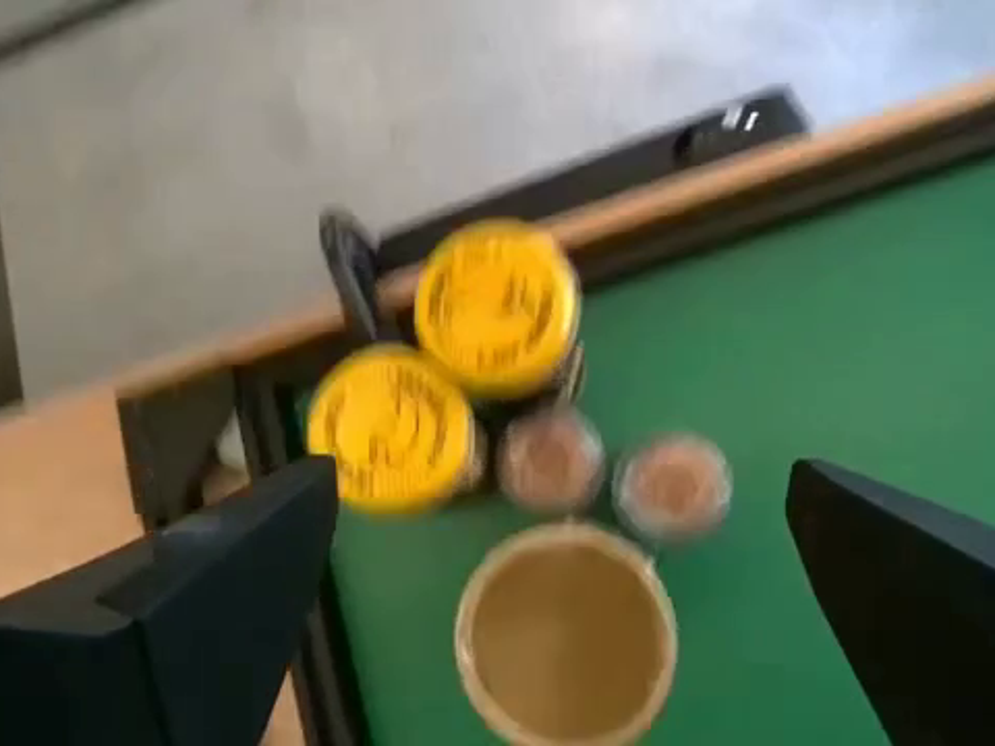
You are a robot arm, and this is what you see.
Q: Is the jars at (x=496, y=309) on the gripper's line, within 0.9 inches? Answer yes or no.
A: yes
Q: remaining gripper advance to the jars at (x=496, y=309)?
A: About 4 inches, forward only.
